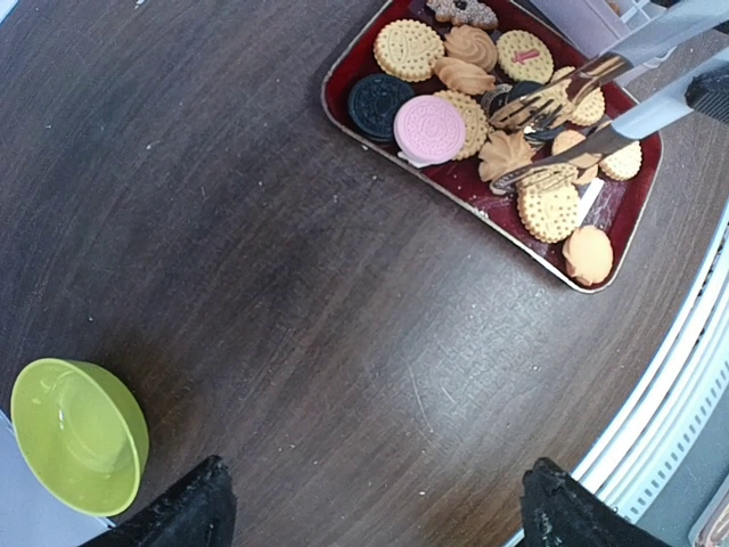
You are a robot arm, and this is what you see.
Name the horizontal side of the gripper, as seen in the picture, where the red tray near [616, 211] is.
right
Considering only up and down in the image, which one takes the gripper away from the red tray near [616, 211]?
down
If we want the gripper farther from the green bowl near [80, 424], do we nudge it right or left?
right
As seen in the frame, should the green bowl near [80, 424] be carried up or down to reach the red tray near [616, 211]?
up
